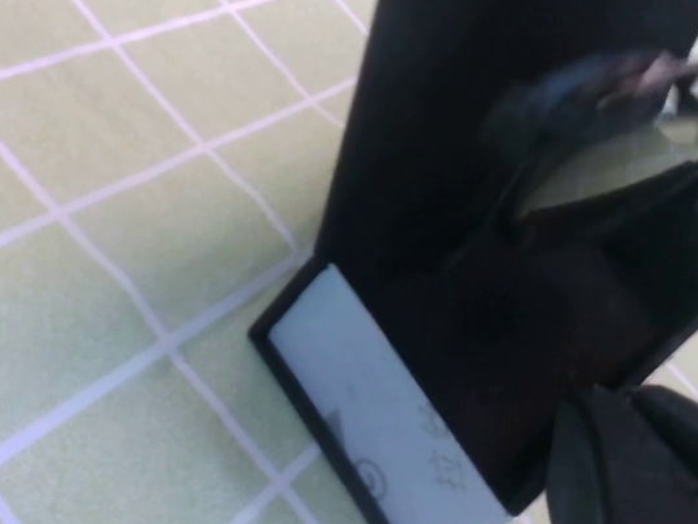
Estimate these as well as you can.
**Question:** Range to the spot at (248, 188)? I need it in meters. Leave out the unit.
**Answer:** 0.215

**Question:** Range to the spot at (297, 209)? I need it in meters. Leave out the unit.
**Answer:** 0.220

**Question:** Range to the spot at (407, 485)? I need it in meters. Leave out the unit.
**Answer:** 0.171

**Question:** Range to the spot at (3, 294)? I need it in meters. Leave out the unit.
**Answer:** 0.163

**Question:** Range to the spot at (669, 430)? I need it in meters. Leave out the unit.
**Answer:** 0.096

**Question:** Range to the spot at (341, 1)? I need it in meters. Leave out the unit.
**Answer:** 0.288

